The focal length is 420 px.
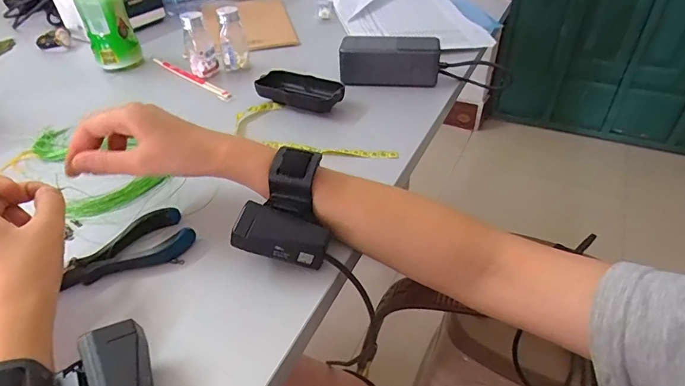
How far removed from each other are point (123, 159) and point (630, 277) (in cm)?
35.5

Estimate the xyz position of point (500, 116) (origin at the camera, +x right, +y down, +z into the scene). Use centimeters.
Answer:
(53.5, -25.8, 141.7)

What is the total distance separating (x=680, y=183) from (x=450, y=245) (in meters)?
1.262

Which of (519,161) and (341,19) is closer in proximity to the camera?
(341,19)

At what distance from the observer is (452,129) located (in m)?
1.442

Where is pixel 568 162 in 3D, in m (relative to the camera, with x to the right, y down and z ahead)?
(0.670, -0.091, 1.245)

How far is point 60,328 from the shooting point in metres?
0.295

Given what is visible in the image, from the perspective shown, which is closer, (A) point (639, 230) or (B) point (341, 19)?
(B) point (341, 19)

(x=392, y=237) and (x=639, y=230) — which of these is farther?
(x=639, y=230)

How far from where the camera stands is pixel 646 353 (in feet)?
0.769

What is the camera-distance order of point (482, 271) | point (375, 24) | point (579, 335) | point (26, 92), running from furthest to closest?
point (375, 24), point (26, 92), point (482, 271), point (579, 335)

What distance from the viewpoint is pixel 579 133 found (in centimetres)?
132.9

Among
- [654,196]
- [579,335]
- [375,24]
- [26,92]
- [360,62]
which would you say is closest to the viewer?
[579,335]

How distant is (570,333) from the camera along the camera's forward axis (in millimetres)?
273

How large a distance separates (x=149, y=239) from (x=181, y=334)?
10.3 centimetres

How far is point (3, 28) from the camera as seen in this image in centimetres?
76.7

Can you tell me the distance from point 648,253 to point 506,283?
1.379 meters

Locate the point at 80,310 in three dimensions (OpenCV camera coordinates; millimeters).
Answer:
(-192, 86, 307)

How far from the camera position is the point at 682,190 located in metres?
1.216

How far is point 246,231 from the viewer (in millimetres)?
308

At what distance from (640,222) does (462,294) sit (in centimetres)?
127.4

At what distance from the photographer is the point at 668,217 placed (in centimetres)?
126.5

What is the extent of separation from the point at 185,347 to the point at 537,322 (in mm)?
241
